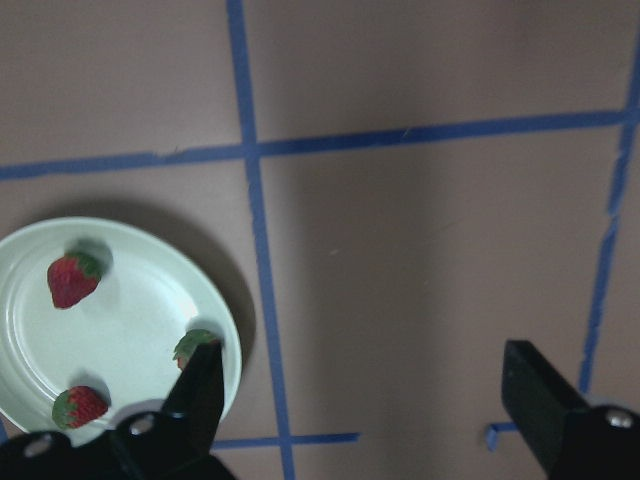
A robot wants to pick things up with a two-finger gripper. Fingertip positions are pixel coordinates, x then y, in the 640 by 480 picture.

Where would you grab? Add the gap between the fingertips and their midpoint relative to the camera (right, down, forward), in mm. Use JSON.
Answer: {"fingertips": [[45, 279], [104, 277]], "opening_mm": 41, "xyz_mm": [-171, 27, 316]}

